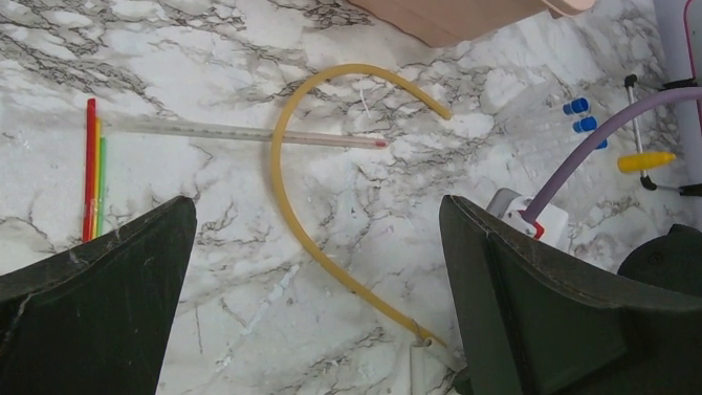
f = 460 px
> With the curved tan rubber tube @ (332, 72) as the goal, is the required motion of the blue cap @ (579, 106) to the left or to the right in the image?
Left.
> i'm wondering: would 8 cm forward take the fingertips past the curved tan rubber tube @ (332, 72)? Answer yes or no.
No.
